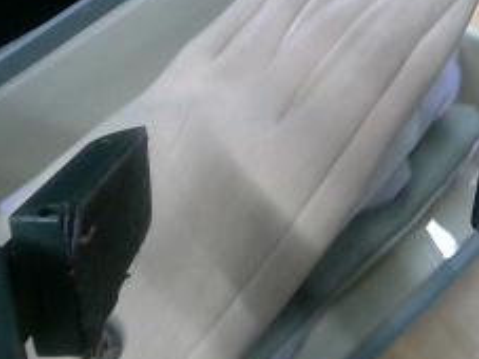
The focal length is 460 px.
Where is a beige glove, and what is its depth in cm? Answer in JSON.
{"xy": [275, 110], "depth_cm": 13.6}
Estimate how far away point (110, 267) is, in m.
0.079
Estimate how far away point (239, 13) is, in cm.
15.8
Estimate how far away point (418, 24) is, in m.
0.144
